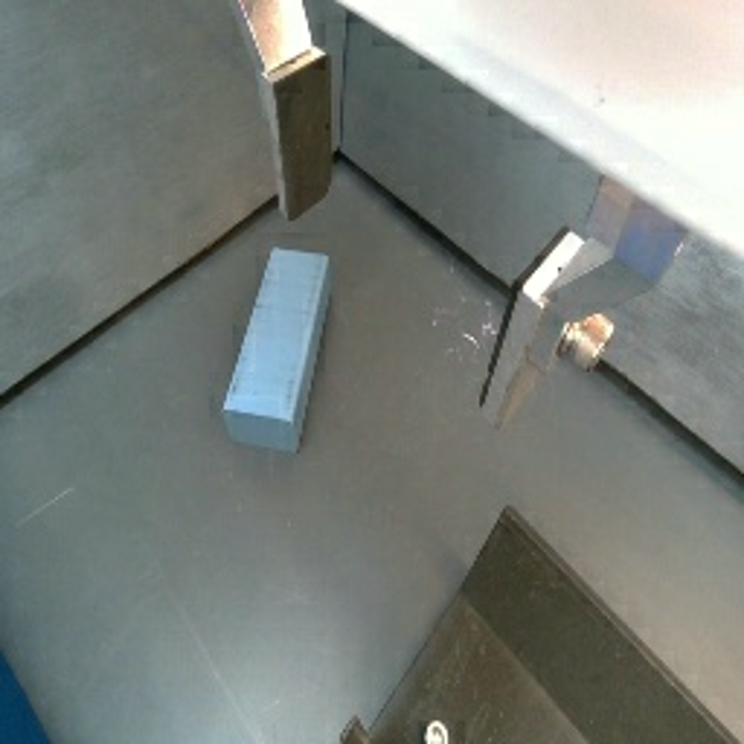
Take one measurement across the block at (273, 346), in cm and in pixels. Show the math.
True size: about 4.1 cm
Edges: (246, 341), (314, 355)
Size in pixels = sqrt((314 - 246)^2 + (355 - 341)^2) = 69 px
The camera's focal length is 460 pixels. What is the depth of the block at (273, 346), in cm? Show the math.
Depth = focal length * true size / size in pixels = 460 * 4.1 / 69 = 27.3 cm
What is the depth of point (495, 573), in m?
0.21
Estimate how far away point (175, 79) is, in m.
0.32
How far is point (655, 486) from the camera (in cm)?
25.5
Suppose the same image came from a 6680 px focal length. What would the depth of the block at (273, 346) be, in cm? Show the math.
Depth = focal length * true size / size in pixels = 6680 * 4.1 / 69 = 396.9 cm
